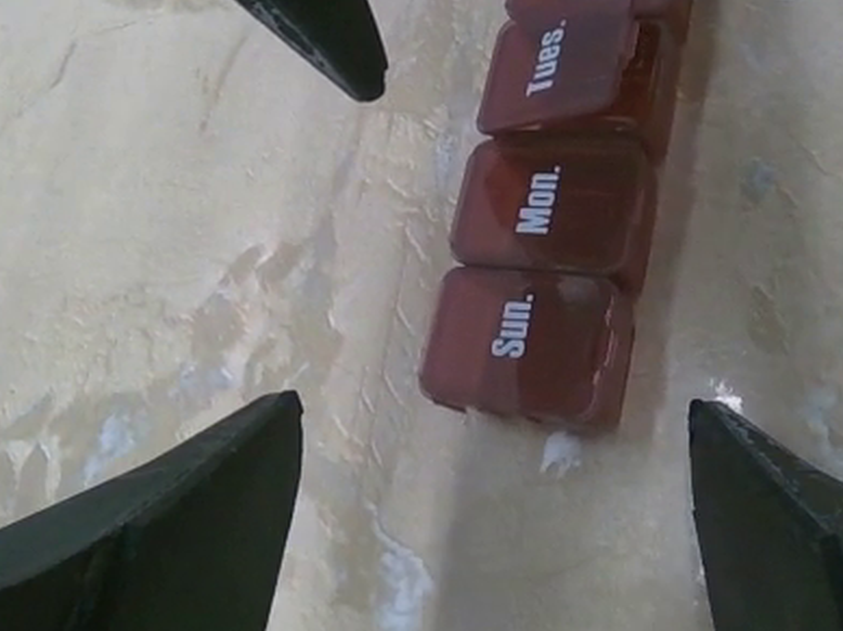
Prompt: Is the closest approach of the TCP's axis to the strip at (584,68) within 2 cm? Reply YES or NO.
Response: NO

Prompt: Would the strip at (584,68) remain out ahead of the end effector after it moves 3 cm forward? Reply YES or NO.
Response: YES

